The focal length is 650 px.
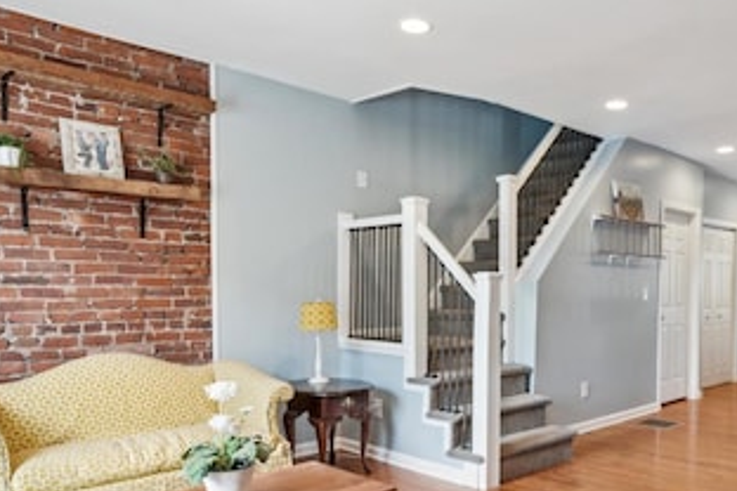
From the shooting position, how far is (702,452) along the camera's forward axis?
4447 millimetres

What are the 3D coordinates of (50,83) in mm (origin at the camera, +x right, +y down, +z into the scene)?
(-1637, -840, 3874)

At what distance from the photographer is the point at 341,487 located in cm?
254

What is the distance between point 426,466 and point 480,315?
1.11 m

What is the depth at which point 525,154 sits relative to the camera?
22.1ft

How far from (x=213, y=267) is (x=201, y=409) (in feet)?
3.10

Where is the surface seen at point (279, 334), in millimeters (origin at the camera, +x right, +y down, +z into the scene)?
(-571, 630, 4615)

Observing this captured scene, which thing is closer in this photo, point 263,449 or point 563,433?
point 263,449

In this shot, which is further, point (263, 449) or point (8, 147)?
point (8, 147)

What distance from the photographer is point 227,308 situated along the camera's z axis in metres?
4.43

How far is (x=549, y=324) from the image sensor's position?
493 cm

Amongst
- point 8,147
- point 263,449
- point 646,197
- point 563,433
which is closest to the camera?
point 263,449

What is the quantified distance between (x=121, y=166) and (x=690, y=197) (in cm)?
545

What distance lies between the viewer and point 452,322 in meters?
4.75

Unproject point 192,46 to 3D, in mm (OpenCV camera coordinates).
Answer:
(-969, -1140, 4092)

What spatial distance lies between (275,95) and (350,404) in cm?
217

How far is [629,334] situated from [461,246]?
1.78m

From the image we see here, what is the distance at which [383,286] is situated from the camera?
472 cm

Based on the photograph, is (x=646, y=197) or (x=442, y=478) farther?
(x=646, y=197)

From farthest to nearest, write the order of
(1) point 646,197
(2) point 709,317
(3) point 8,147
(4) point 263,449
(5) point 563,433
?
1. (2) point 709,317
2. (1) point 646,197
3. (5) point 563,433
4. (3) point 8,147
5. (4) point 263,449

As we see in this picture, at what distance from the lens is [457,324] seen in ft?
15.5

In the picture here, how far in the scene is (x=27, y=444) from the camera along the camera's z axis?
3351 mm

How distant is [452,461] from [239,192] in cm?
224
